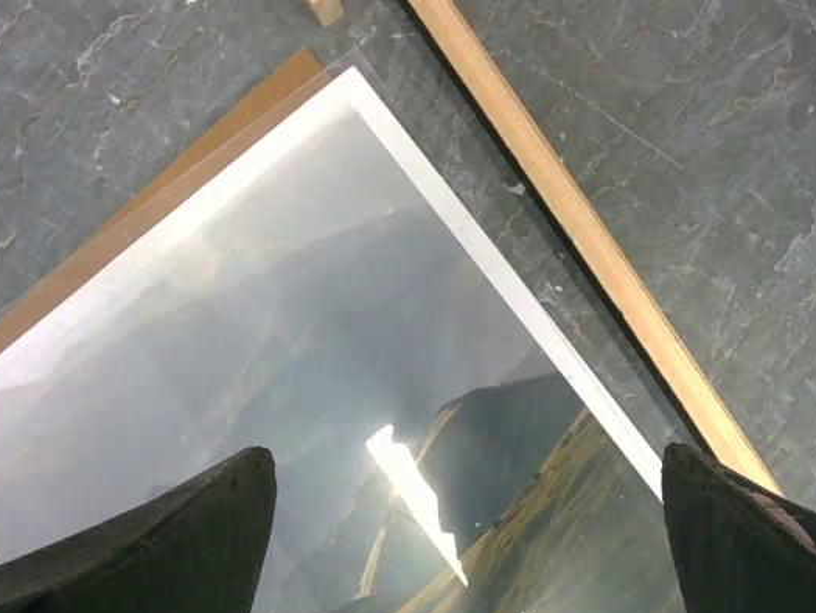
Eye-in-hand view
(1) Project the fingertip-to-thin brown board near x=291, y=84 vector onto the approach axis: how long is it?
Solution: 22.7 centimetres
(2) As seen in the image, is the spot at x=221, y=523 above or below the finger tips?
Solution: below
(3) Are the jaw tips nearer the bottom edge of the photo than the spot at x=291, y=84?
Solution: yes
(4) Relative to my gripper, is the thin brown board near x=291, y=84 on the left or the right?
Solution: left
